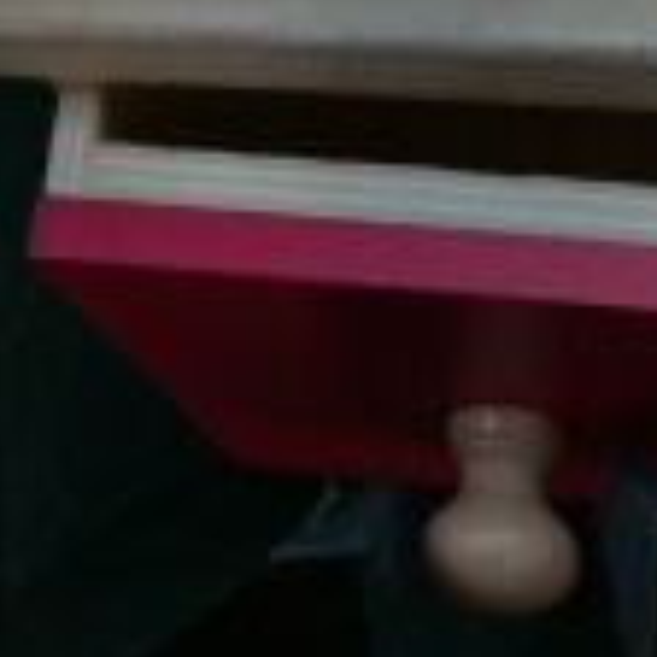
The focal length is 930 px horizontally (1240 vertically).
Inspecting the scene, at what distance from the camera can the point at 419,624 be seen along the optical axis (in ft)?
0.568

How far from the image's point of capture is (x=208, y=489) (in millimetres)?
190

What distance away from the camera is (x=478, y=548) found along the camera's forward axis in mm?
115

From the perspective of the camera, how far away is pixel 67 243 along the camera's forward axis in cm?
10.3

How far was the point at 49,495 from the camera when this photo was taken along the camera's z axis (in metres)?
0.198

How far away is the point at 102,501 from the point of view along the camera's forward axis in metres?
0.195

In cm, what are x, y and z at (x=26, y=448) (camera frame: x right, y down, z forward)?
(-6.2, 1.9, 20.2)

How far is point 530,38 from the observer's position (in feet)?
0.282

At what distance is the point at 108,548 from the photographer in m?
0.192

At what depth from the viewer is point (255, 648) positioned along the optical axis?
93 millimetres
